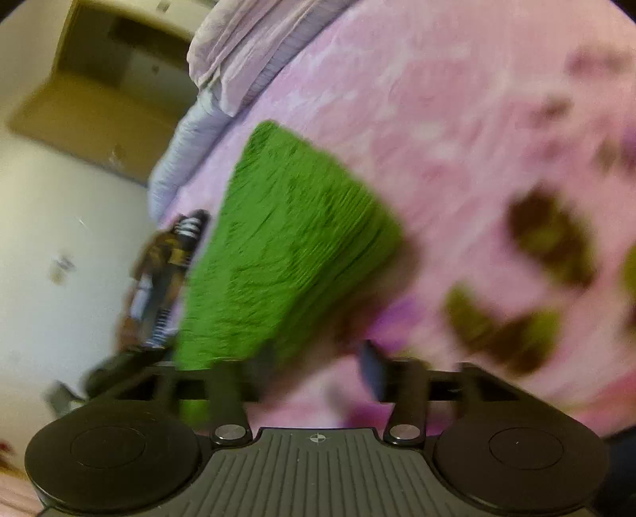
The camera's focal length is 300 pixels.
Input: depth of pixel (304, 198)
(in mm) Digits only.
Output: 170
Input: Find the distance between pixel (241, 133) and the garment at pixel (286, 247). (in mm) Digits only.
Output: 621
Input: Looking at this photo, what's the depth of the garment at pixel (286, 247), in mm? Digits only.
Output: 166
